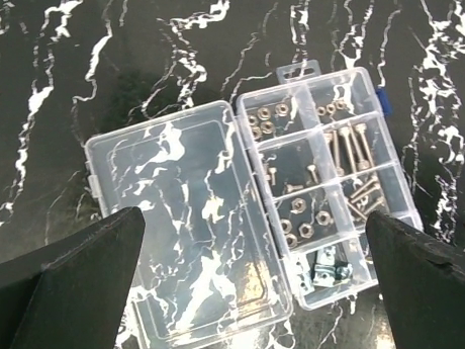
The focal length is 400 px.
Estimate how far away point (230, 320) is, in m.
0.358
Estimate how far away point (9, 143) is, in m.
0.346
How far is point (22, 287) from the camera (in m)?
0.074
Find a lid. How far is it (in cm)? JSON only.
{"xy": [210, 282], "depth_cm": 36.0}
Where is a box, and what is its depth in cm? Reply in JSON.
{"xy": [208, 178], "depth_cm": 37.5}
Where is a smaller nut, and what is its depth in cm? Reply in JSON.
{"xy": [306, 231], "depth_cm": 38.3}
